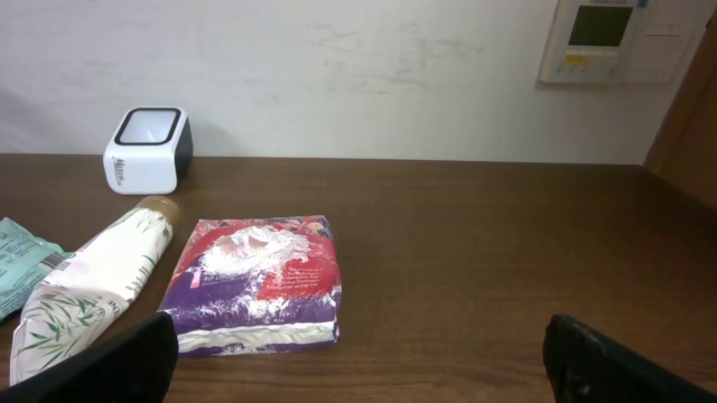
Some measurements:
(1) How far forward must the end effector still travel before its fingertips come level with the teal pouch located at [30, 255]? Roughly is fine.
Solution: 0.19 m
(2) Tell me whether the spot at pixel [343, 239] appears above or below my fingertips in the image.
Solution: above
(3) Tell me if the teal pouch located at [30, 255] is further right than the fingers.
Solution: no
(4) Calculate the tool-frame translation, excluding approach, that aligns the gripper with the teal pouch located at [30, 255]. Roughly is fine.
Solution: 0.29 m left, 0.10 m down
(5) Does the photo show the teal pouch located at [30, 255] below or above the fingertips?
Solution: above
